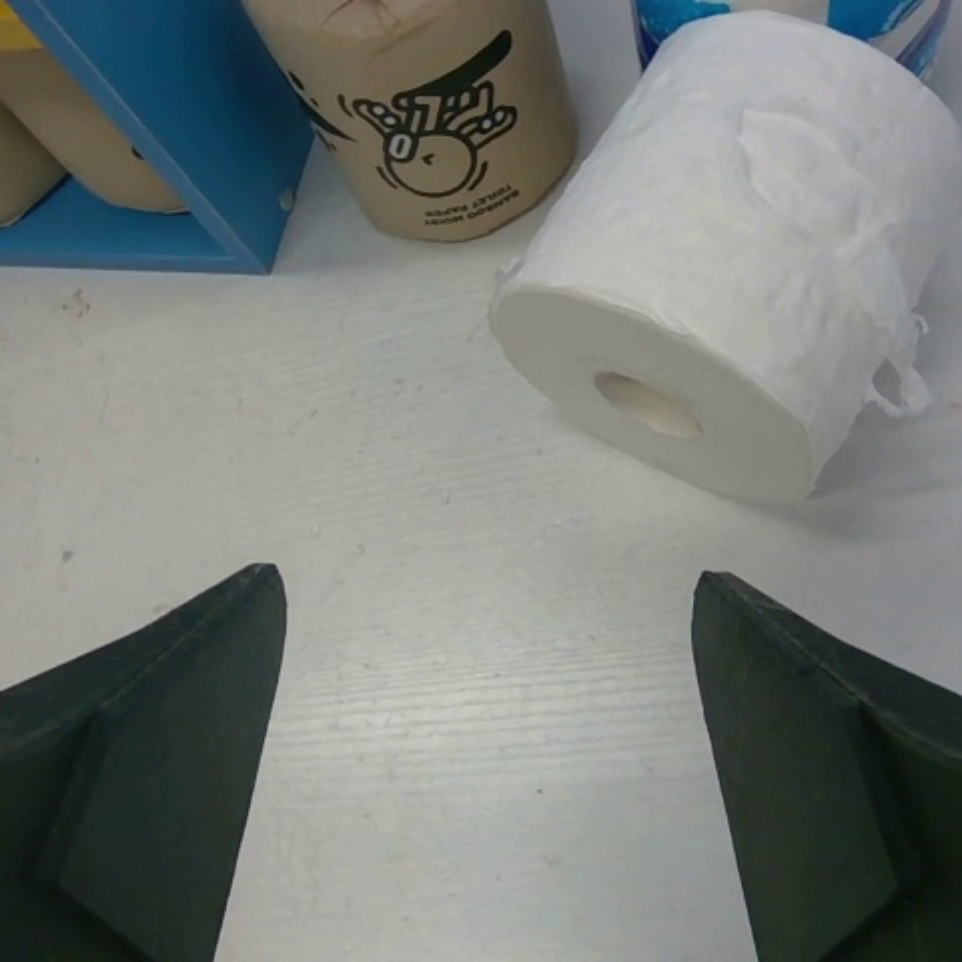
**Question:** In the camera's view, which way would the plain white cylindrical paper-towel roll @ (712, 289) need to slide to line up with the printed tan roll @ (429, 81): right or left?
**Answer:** Left.

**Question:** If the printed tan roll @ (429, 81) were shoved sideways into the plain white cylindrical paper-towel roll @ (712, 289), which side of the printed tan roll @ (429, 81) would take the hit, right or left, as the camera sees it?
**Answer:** Right.

